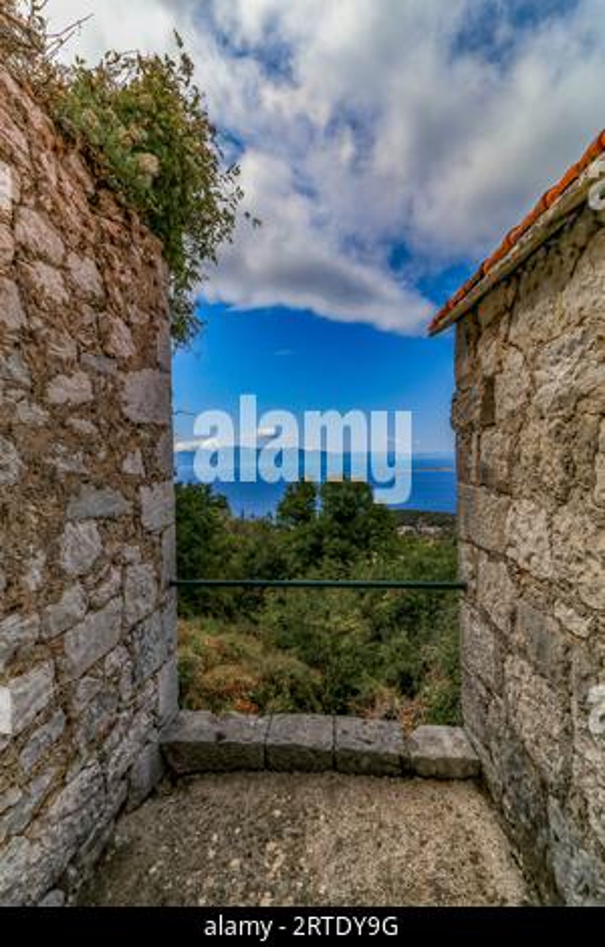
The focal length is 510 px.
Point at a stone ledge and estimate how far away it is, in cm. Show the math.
Position in the image: (315, 744)
Edges: (162, 740), (476, 756)
Span in the image = sqrt((476 - 162)^2 + (756 - 740)^2) = 314 px
Actual span ≈ 160.1 cm
Distance = focal length * actual span / span in the image = 510 * 160.1 / 314 = 260.0 cm
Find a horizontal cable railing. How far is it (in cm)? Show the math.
Position in the image: (321, 583)
Edges: (172, 583), (464, 585)
Span in the image = sqrt((464 - 172)^2 + (585 - 583)^2) = 292 px
Actual span ≈ 149.9 cm
Distance = focal length * actual span / span in the image = 510 * 149.9 / 292 = 261.8 cm
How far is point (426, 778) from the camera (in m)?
2.534
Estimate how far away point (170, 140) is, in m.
2.432
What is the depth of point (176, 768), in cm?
261.8
